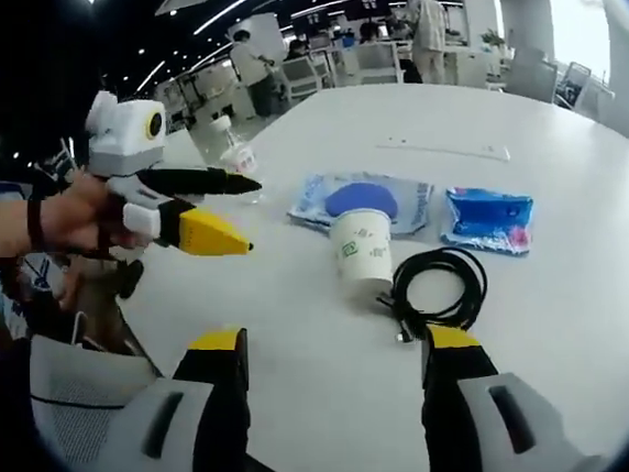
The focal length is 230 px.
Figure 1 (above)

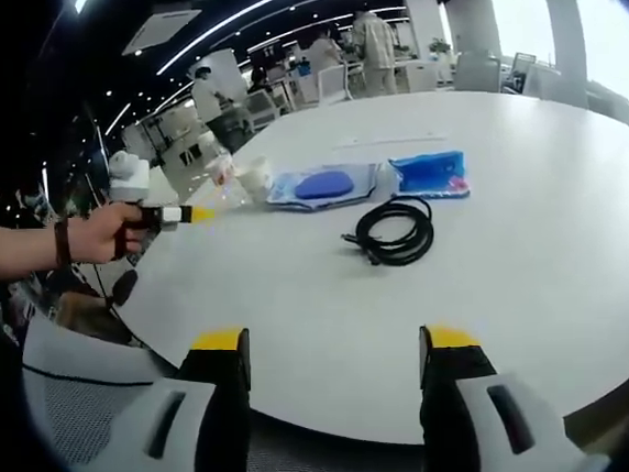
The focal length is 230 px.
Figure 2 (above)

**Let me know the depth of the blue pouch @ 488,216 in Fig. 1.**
about 23.4 cm

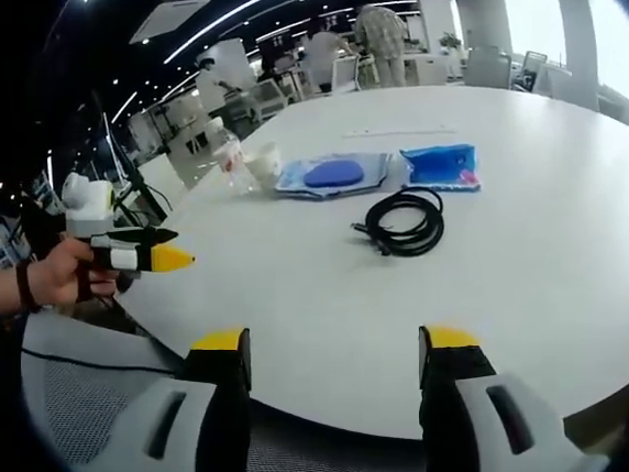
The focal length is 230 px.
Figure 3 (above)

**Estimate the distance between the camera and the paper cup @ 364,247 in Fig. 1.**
about 22.5 cm

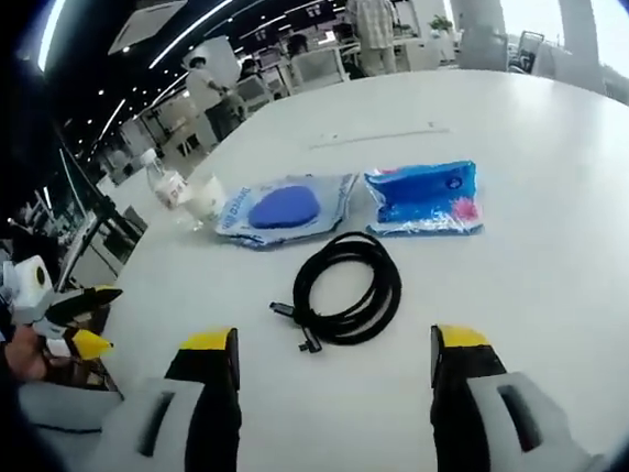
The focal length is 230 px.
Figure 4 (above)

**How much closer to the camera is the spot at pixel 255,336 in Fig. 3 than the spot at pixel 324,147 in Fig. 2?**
34.4 cm

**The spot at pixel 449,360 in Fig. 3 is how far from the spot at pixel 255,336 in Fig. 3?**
about 21.4 cm

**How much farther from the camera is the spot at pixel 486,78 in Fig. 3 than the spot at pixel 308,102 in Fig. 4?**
53.5 cm

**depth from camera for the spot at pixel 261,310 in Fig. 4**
about 23.4 cm

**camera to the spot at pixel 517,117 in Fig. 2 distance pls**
about 45.1 cm

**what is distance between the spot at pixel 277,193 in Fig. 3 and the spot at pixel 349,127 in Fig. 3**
about 31.7 cm

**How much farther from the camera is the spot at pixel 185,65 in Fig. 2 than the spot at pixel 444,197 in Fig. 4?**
353.9 cm

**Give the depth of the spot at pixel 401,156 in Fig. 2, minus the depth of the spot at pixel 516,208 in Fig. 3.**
20.2 cm

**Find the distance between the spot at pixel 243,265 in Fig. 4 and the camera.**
about 29.0 cm

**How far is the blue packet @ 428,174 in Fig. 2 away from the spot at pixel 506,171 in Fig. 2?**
about 16.8 cm

